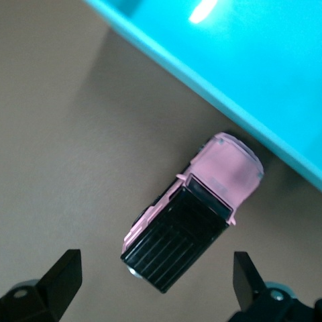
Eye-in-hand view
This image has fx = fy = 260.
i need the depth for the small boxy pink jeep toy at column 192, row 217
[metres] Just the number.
0.175
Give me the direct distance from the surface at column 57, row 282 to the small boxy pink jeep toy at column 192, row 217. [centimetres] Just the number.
8.8
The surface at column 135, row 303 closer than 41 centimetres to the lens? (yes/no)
yes
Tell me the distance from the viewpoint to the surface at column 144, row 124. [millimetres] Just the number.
211
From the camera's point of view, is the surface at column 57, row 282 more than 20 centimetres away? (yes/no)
no
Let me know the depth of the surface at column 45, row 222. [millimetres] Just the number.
226
